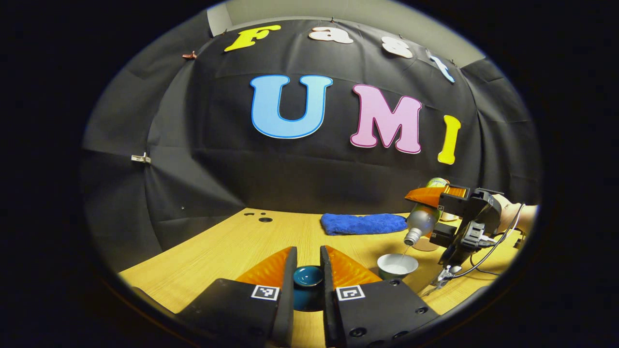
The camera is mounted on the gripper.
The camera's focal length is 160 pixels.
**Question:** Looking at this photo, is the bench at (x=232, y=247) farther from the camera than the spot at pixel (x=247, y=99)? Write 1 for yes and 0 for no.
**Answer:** 0

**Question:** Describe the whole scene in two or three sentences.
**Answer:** A fisheye view shows a wooden tabletop in front of a black cloth backdrop decorated with colourful cutout letters. A gripper with orange fingers is in the foreground near a small dark teal cup, while another gripper on the right holds a bottle near a pale bowl. A folded blue cloth lies towards the back of the table.

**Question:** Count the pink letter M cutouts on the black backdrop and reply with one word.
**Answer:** One

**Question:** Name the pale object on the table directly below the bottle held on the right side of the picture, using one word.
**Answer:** Bowl

